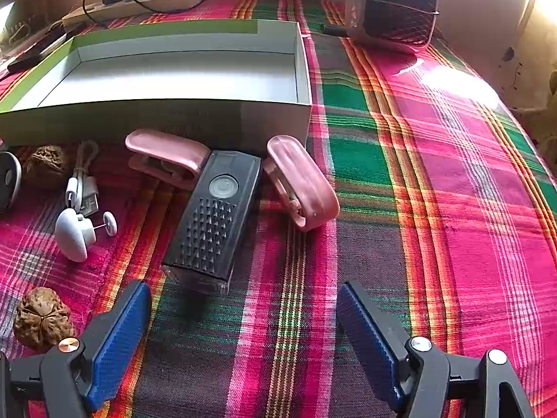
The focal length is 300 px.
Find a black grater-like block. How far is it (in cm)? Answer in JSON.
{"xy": [199, 257], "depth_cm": 10.8}
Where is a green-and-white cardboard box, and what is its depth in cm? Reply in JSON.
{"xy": [220, 84], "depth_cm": 22.1}
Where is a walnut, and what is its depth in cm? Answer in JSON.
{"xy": [40, 326], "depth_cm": 8.4}
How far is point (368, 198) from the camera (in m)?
0.15
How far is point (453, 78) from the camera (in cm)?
26.4
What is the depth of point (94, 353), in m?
0.07
